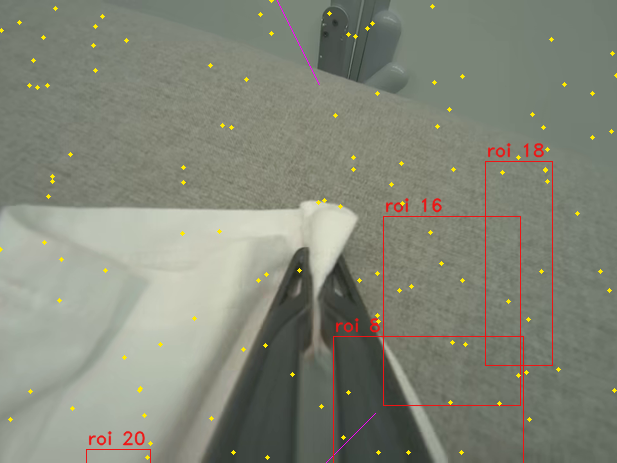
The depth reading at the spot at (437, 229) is 134 mm.
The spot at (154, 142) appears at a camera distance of 126 mm.
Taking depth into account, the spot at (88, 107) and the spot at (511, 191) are 192 mm apart.
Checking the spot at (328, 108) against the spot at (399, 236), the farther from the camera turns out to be the spot at (328, 108).
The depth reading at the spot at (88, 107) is 132 mm.
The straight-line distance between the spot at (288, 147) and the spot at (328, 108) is 32 mm.
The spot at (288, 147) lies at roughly 139 mm from the camera.
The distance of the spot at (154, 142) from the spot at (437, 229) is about 121 mm.
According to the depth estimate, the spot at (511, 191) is 148 mm from the camera.
